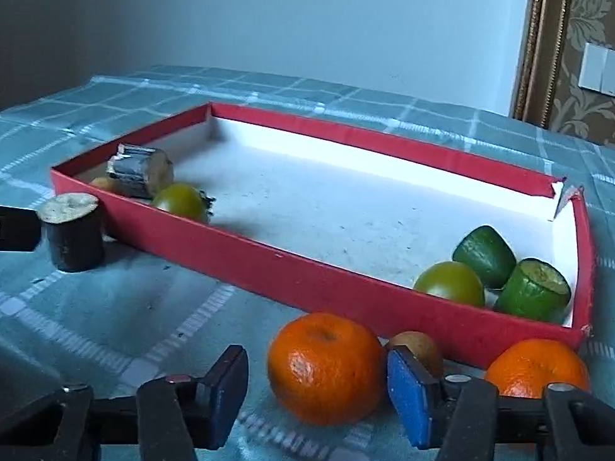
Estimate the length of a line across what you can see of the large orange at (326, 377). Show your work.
Actual size ≈ 4.1 cm
Endpoints: (326, 313), (326, 425)
Size in pixels = 425 - 313 = 112 px
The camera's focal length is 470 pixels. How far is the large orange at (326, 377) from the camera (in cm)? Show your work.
Distance = focal length × actual size / size in pixels = 470 × 4.1 / 112 = 17.2 cm
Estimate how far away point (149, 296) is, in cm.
23.1
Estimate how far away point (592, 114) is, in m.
0.80
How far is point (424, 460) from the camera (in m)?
0.16
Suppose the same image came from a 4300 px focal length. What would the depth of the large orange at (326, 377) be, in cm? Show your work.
Distance = focal length × actual size / size in pixels = 4300 × 4.1 / 112 = 157.4 cm
